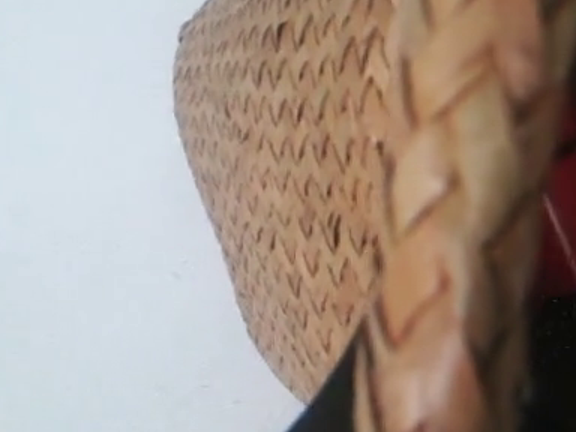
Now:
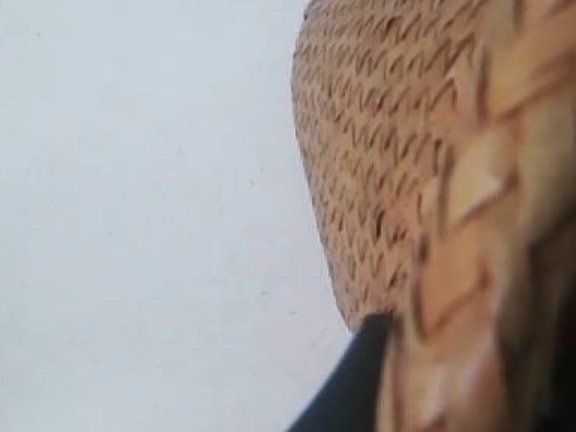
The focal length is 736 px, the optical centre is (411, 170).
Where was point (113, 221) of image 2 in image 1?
[15, 340]
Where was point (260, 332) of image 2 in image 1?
[185, 431]
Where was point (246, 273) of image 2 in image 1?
[164, 373]
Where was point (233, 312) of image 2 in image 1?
[155, 416]
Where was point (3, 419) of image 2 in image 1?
out of view
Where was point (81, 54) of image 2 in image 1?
out of view
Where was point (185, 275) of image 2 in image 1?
[99, 385]
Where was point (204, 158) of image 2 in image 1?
[106, 260]
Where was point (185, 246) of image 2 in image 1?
[96, 355]
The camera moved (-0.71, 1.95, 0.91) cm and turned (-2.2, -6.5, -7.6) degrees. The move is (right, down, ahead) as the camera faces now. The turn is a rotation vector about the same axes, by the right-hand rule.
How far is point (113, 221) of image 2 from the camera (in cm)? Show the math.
In image 1: (15, 340)
Lens distortion: small
Corrected for the turn = (15, 340) rotated by (2.2, 6.5, 7.6) degrees = (103, 257)
Disparity in y = 257 - 221 = 36 px
Pixels from centre = 257 - 170 = 87 px
Depth = (focal length × move down - pixels from centre × move ahead) / disparity = (736 × 1.95 - 87 × 0.91) / 36 = (1435.2 - 79.17) / 36 = 1356.03 / 36 = 37.7 cm
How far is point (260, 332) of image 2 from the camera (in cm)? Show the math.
In image 1: (185, 431)
Lens distortion: small
Corrected for the turn = (185, 431) rotated by (2.2, 6.5, 7.6) degrees = (247, 367)
Disparity in y = 367 - 332 = 35 px
Pixels from centre = 367 - 170 = 197 px
Depth = (focal length × move down - pixels from centre × move ahead) / disparity = (736 × 1.95 - 197 × 0.91) / 35 = (1435.2 - 179.27) / 35 = 1255.93 / 35 = 35.9 cm
